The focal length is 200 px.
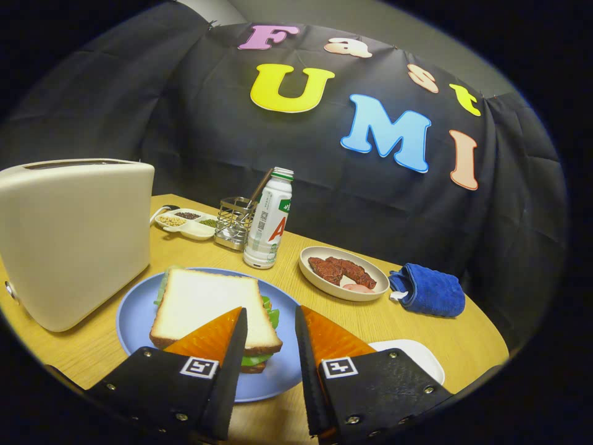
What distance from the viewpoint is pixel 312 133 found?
642 millimetres

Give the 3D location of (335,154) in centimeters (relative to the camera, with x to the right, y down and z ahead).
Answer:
(13.9, -26.8, 65.4)

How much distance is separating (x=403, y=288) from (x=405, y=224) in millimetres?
344

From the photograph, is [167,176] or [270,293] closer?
[270,293]

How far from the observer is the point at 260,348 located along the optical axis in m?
0.134

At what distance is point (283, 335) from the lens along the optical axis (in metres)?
0.211

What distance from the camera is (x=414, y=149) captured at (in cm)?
63.0

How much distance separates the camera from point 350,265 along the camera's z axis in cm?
47.5

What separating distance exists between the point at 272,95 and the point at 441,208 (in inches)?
32.37

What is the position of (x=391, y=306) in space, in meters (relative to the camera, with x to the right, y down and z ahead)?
(0.208, 0.199, 0.364)

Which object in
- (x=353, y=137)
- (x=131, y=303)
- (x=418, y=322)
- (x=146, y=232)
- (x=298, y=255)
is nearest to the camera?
(x=131, y=303)

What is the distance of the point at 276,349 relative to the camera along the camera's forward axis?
141mm

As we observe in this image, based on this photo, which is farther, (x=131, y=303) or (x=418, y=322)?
(x=418, y=322)

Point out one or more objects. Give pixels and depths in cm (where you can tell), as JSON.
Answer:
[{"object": "greens", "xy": [273, 317]}, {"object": "plate", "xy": [137, 321], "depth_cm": 13.4}]

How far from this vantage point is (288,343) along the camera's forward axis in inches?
7.81

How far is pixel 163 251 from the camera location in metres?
0.309

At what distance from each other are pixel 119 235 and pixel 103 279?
60 millimetres

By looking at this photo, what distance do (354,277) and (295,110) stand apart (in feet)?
2.124
